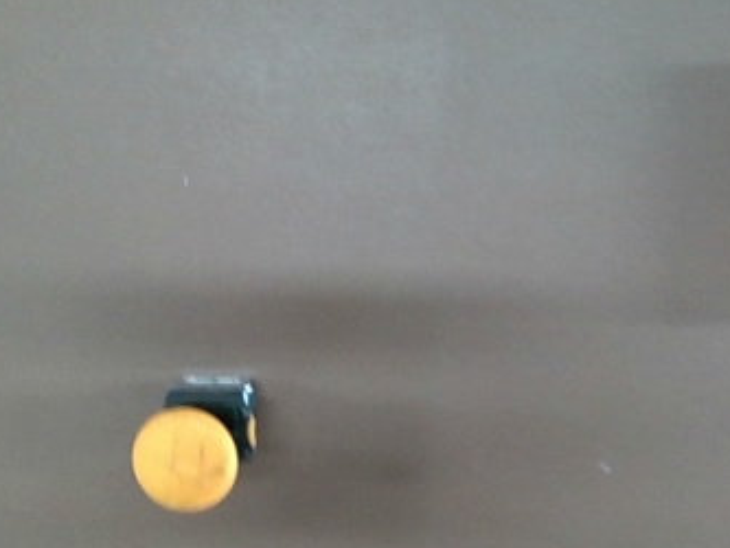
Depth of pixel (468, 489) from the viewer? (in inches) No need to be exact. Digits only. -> 15
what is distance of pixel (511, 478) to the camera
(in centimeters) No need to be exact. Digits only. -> 39
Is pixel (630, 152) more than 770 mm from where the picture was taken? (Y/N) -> N.
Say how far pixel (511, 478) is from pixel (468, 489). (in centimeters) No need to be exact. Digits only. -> 2
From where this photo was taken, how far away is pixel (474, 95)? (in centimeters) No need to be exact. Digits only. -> 37
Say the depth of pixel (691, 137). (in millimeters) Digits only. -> 377
